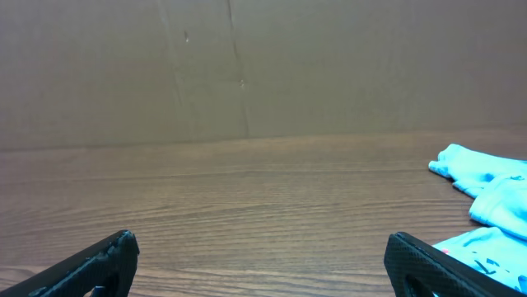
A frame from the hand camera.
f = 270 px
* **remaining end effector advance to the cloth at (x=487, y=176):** 26.4 centimetres
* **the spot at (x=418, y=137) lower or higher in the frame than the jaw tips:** higher
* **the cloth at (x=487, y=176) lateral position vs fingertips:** right by 32.9 centimetres
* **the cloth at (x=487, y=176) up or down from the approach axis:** down
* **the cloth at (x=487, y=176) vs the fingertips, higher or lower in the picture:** higher
